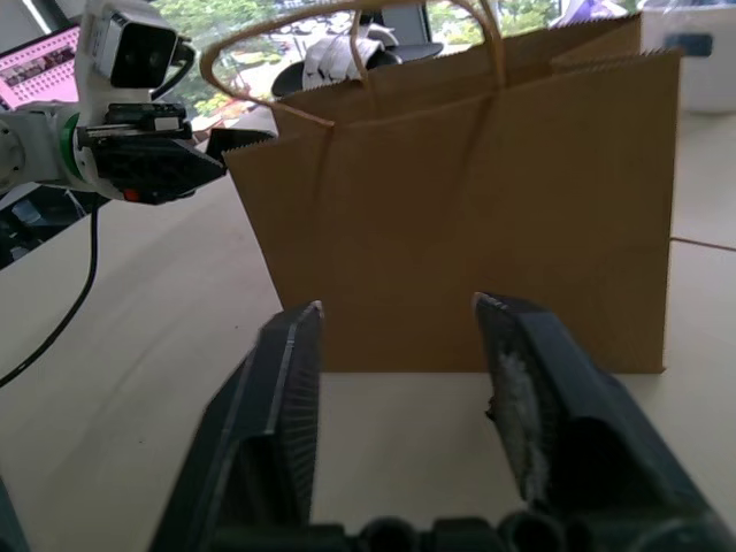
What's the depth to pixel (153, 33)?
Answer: 0.279 m.
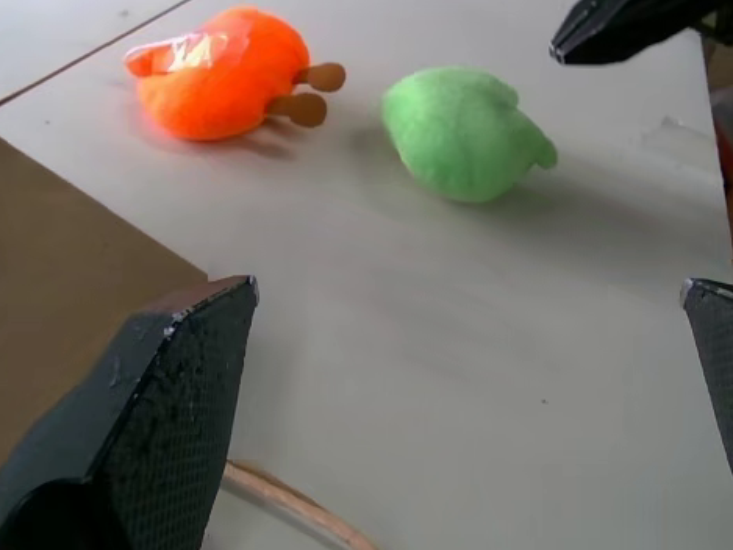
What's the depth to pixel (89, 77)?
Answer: 0.358 m.
